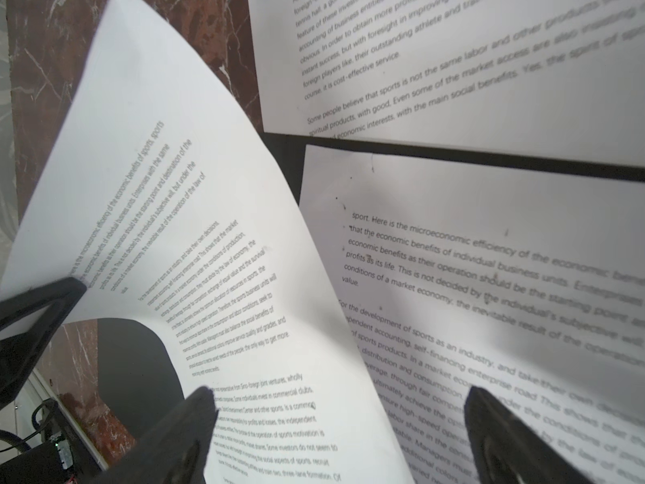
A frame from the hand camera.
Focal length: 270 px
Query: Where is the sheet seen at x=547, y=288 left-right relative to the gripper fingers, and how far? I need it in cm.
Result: About 8.1 cm to the right.
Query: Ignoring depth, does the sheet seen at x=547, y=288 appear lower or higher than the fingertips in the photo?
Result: In the photo, the sheet seen at x=547, y=288 appears higher than the fingertips.
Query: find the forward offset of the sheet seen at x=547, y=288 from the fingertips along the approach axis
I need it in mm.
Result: Close to 23 mm.
